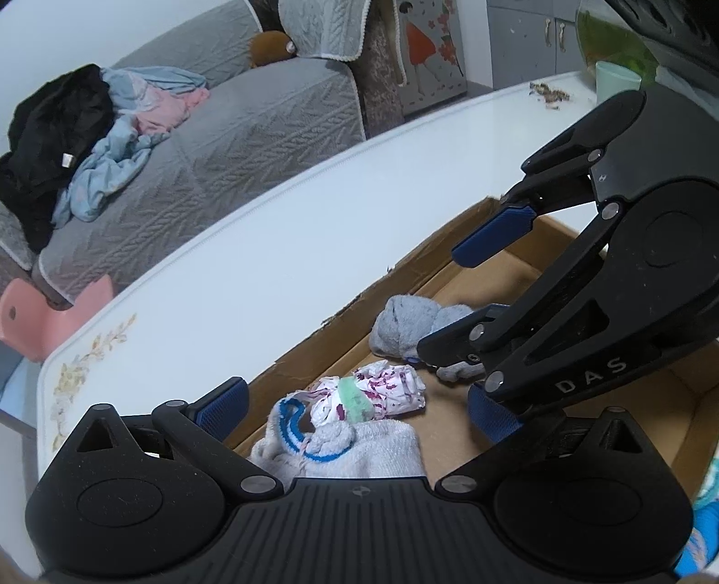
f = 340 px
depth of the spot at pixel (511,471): 0.062 m
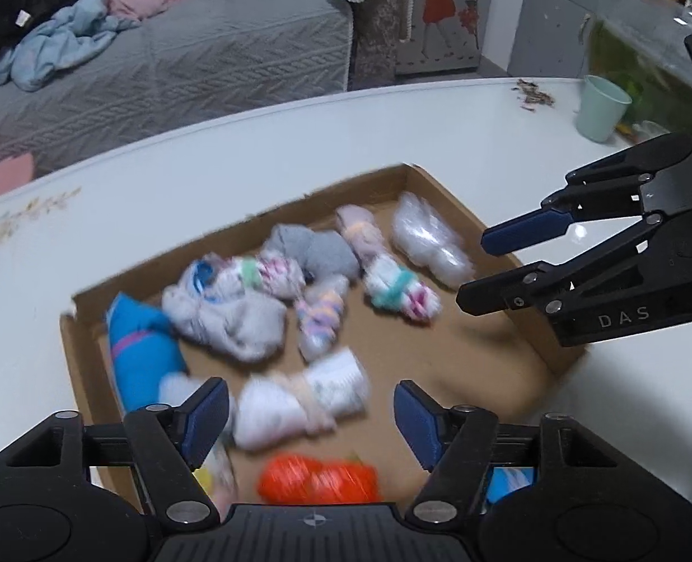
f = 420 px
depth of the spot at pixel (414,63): 1.337 m
